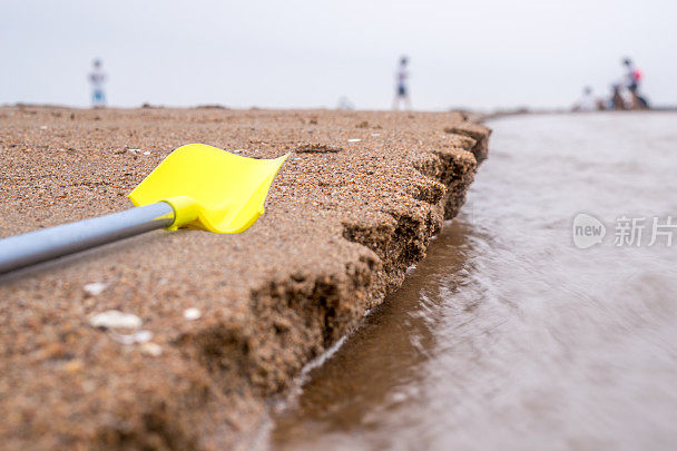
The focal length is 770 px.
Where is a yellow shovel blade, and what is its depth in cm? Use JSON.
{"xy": [209, 187], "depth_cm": 78.8}
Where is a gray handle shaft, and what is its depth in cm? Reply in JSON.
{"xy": [54, 242], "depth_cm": 60.6}
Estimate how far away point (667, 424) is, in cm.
58.1
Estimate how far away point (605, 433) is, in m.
0.567
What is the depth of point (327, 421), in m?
0.575
